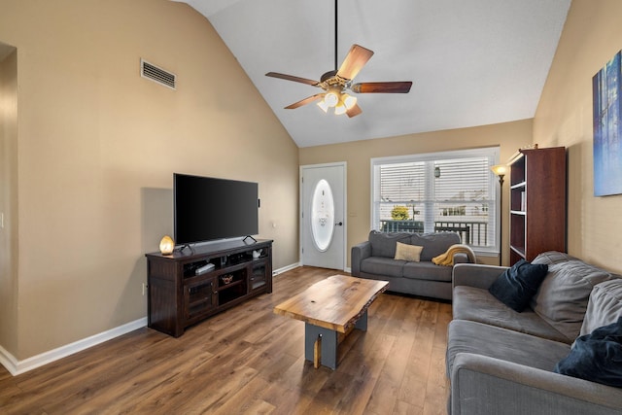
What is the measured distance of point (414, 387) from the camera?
184 cm

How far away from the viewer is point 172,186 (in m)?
3.09

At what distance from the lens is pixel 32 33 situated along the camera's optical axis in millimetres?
2070

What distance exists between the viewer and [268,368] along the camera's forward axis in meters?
2.06

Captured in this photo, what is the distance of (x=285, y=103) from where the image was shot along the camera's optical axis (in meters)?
4.53

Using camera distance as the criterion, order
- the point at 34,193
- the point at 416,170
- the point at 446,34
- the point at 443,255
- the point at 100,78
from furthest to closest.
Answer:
the point at 416,170
the point at 443,255
the point at 446,34
the point at 100,78
the point at 34,193

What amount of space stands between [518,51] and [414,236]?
8.63ft

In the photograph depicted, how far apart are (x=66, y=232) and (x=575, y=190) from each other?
15.0 ft

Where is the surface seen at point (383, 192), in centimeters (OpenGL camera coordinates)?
(135, 27, -486)

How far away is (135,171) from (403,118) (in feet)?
12.6

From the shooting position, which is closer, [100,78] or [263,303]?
[100,78]

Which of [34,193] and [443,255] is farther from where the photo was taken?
[443,255]

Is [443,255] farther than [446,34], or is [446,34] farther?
[443,255]

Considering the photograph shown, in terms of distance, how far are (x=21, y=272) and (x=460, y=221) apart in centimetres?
520

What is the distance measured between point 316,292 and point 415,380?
40.6 inches

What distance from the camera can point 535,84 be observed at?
130 inches

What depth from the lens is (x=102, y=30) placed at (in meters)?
2.48

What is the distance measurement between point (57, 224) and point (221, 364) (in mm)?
1810

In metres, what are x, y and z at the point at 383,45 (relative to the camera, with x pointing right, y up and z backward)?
(0.89, 1.99, -3.21)

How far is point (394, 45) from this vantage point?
3.19 m

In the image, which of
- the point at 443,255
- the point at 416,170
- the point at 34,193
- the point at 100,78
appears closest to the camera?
the point at 34,193

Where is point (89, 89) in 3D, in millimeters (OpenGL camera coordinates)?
(-2028, 1079, -2398)

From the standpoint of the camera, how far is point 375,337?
2.54 m
